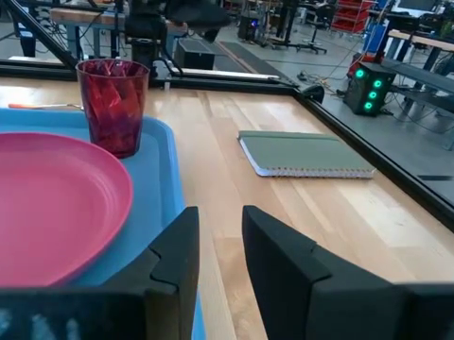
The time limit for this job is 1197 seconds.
From the tips of the fingers, how far forward along the approach axis is the cup at (113,104)?

10.8 in

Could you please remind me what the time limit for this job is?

The time limit for this job is 1197 seconds.

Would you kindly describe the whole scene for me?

A robot gripper with two dark fingers is above a light wooden table. On the left are a pink plate and a red see-through cup on a blue tray, and a spiral-bound notebook with a green-grey cover lies on the right. Behind the table is a cluttered workspace with cables, equipment and a dark box showing green lights.

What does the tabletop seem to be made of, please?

The tabletop seems to be made of light-coloured wood.

Where does the cup at (113,104) sit, left or right, with respect to the gripper?

left

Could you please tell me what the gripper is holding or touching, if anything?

Nothing; the jaws are empty.

